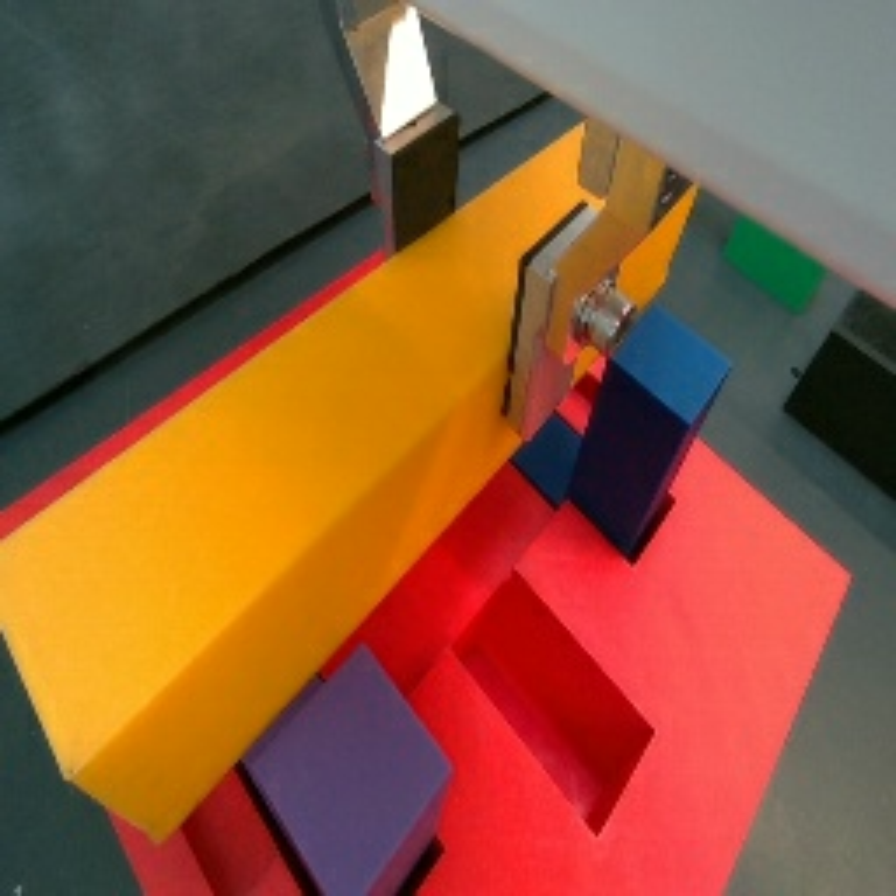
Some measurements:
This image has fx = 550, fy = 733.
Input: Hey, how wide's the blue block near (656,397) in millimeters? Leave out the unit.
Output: 30
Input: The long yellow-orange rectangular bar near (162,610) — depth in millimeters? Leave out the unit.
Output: 88
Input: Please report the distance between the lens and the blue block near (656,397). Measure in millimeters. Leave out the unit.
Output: 167
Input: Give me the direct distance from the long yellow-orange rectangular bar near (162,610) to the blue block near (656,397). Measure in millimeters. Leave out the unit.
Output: 141
